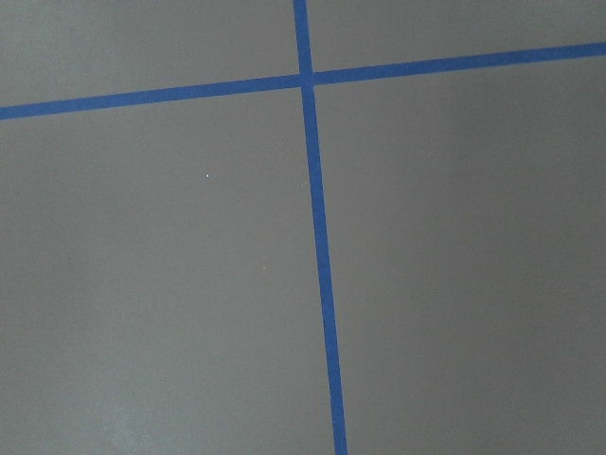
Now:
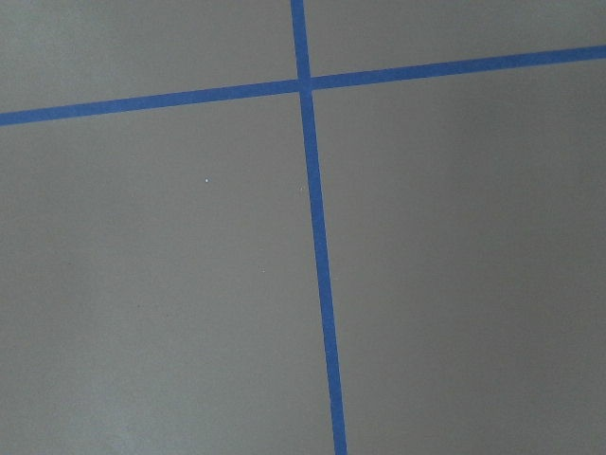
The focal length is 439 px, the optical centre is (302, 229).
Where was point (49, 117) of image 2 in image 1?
[50, 111]
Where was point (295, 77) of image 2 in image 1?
[297, 72]
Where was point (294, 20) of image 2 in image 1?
[295, 15]
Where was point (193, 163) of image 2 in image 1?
[194, 158]
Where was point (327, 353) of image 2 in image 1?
[327, 349]
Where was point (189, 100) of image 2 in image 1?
[190, 95]
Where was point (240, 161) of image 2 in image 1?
[242, 156]
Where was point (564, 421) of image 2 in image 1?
[564, 418]
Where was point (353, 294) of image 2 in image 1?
[354, 290]
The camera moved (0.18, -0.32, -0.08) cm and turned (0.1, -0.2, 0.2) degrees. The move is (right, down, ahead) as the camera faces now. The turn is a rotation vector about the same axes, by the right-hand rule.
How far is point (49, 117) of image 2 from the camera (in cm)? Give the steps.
Same point in image 1: (50, 111)
Lens distortion: small
Corrected for the turn = (50, 111) rotated by (-0.1, 0.2, -0.2) degrees = (52, 113)
Disparity in y = 113 - 117 = -4 px, too small to triangulate
Depth ≈ 35.3 cm
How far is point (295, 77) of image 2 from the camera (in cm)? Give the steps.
Same point in image 1: (297, 72)
Lens distortion: small
Corrected for the turn = (297, 72) rotated by (-0.1, 0.2, -0.2) degrees = (298, 73)
Disparity in y = 73 - 77 = -4 px, too small to triangulate
Depth ≈ 34.5 cm
